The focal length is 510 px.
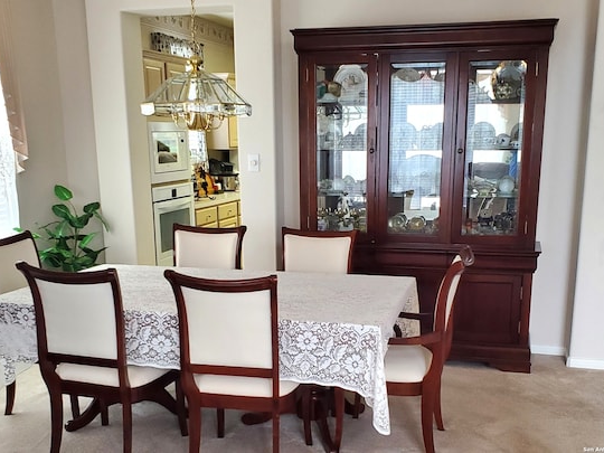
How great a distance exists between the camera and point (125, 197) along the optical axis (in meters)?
4.10

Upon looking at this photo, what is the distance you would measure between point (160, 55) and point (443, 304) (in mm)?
3695

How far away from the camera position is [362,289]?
2.54 metres

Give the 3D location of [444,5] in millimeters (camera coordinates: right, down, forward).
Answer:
(963, -1495, 3437)

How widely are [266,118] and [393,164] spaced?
956 millimetres

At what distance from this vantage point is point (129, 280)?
2.78m

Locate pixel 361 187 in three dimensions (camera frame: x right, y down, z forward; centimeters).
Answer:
(42, -27, 356)

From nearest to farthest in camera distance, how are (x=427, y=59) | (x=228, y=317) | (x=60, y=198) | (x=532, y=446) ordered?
(x=228, y=317) → (x=532, y=446) → (x=427, y=59) → (x=60, y=198)

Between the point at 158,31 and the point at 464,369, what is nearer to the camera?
the point at 464,369

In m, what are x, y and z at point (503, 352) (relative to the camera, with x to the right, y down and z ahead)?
(1.31, 0.82, 3.30)

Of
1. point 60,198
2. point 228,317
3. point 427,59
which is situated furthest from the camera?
point 60,198

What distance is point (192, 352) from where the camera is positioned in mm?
2153

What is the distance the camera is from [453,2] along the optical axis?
11.2 ft

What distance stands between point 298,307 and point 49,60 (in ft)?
10.0

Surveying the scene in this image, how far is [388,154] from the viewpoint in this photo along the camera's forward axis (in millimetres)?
3411

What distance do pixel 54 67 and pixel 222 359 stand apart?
3061 millimetres

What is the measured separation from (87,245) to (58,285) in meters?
2.12

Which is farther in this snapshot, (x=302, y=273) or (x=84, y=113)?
(x=84, y=113)

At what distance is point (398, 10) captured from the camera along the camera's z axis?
11.5ft

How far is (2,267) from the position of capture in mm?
2759

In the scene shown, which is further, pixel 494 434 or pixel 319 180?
pixel 319 180

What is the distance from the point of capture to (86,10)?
3.89m

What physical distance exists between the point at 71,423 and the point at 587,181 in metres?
3.31
